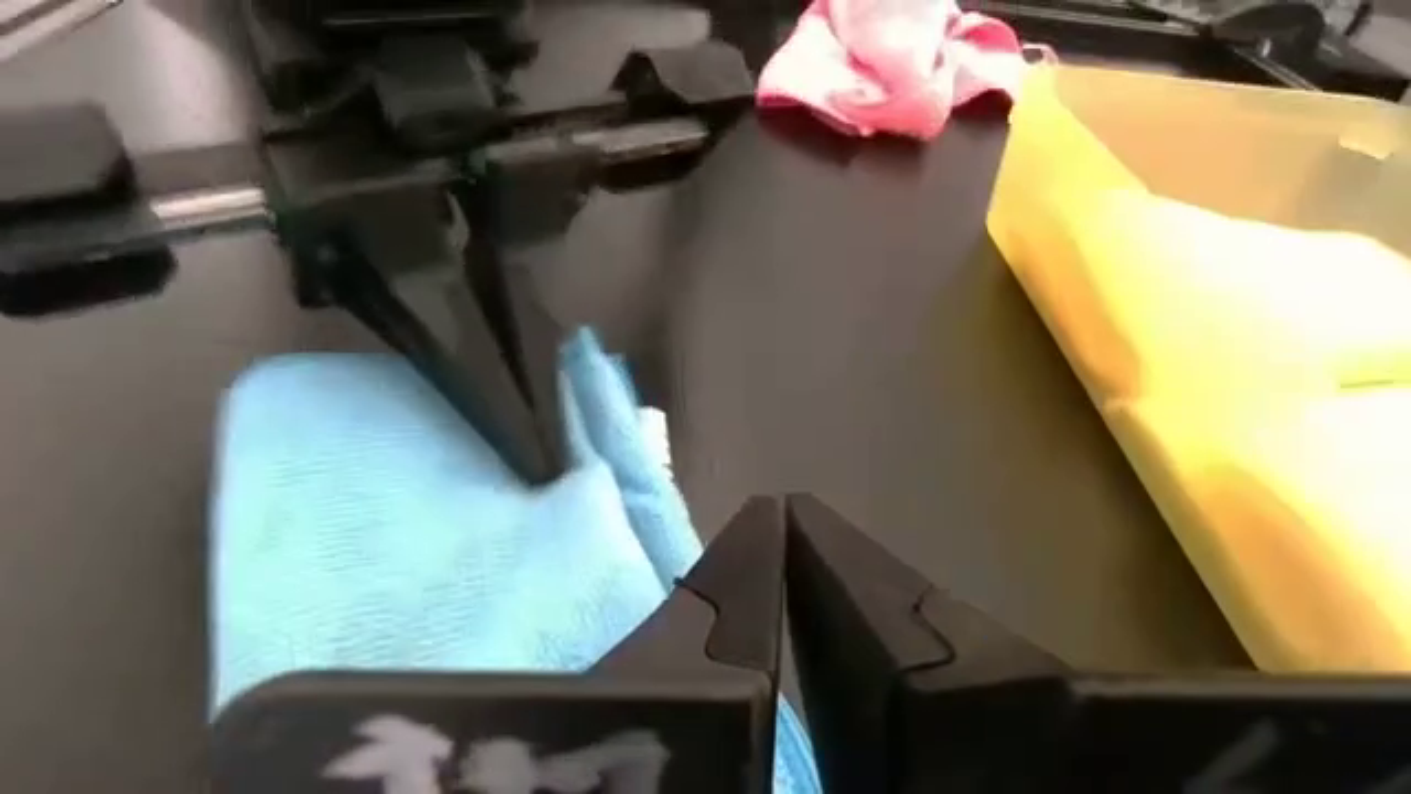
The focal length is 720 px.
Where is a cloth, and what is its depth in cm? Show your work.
Position in the image: (404, 563)
Edge pixels: (214, 535), (672, 488)
Apparent span = √((672 - 214)² + (535 - 488)²) = 460 px
Actual span ≈ 10.5 cm
Distance = focal length × actual span / apparent span = 720 × 10.5 / 460 = 16.4 cm
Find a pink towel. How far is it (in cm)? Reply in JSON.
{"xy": [885, 62], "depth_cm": 38.7}
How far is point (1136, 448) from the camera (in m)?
0.23
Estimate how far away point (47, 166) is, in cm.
13.0
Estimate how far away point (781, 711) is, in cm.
15.7
